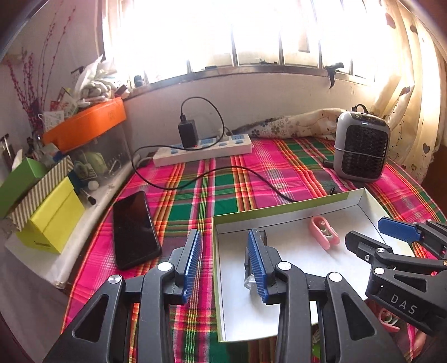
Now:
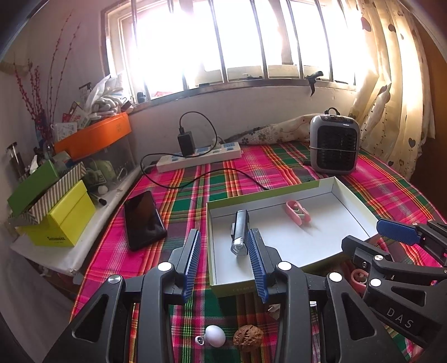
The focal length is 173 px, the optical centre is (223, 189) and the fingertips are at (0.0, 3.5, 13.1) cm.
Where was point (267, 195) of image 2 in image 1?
[288, 208]
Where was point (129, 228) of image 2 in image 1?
[117, 240]
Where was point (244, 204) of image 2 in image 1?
[259, 219]
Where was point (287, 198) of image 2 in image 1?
[312, 213]
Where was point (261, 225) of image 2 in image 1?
[279, 245]
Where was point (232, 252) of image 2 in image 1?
[245, 287]
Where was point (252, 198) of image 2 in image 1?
[269, 212]
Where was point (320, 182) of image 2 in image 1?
[349, 194]
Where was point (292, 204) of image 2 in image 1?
[318, 221]
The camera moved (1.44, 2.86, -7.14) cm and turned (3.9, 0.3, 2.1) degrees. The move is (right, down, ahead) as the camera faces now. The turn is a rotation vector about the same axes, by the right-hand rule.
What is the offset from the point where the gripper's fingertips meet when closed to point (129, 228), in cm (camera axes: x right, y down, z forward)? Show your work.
In image 1: (117, 240)
Lens distortion: too large to triangulate
Estimated depth: about 30.3 cm
Right of the camera: about -18.8 cm
Down from the camera: about 7.8 cm
Offset = (right, down, depth) - fingertips = (-18.8, 7.8, 30.3) - (0.0, 3.5, 13.1) = (-18.8, 4.3, 17.2) cm
Would the fingertips close on that exact spot? no
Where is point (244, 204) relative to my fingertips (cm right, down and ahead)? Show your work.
In image 1: (259, 219)
Lens distortion: small
With the camera's turn undone = (259, 219) rotated by (-3.9, -0.3, -2.1) degrees = (260, 230)
Shift in y = 230 - 204 = 26 px
Pixels from centre = 230 - 189 = 41 px
Depth = (focal length * move down - pixels from centre * move ahead) / shift = (173 * 2.86 - 41 * (-7.14)) / 26 = (494.78 - (-292.74)) / 26 = 787.52 / 26 = 30.3 cm
Right of the camera = (x - centre x) * depth / focal length = (244 - 223) * 30.3 / 173 = 3.7 cm
Down from the camera = (y - centre y) * depth / focal length = (204 - 189) * 30.3 / 173 = 2.6 cm
Offset = (right, down, depth) - fingertips = (3.7, 2.6, 30.3) - (0.0, 3.5, 13.1) = (3.7, -0.9, 17.2) cm
Would the fingertips close on that exact spot? no
